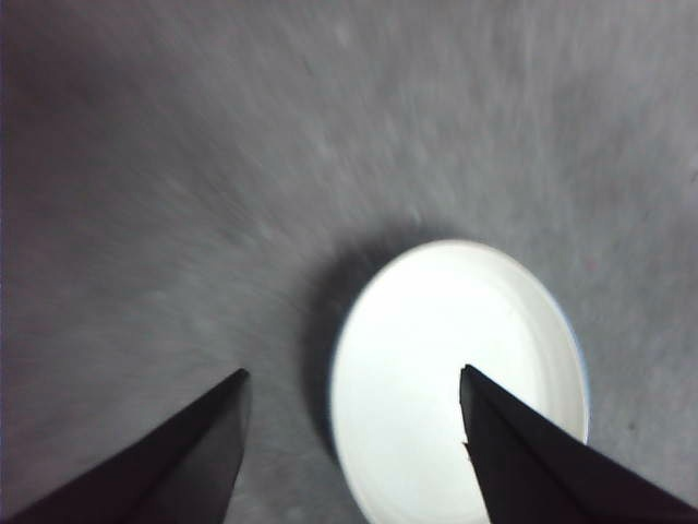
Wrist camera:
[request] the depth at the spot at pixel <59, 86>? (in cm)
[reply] The spot at pixel <59, 86> appears at a camera distance of 27.5 cm.
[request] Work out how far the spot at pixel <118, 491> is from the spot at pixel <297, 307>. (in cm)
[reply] The spot at pixel <118, 491> and the spot at pixel <297, 307> sit about 23.3 cm from each other.
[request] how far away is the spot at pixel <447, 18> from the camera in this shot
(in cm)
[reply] The distance between the lens and the spot at pixel <447, 18> is 38.2 cm.
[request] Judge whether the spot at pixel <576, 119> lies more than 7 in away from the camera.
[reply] Yep.
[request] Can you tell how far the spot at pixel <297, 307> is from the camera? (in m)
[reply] The camera sees the spot at pixel <297, 307> at a depth of 0.306 m.
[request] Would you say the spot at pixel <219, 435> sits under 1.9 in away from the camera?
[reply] Nope.
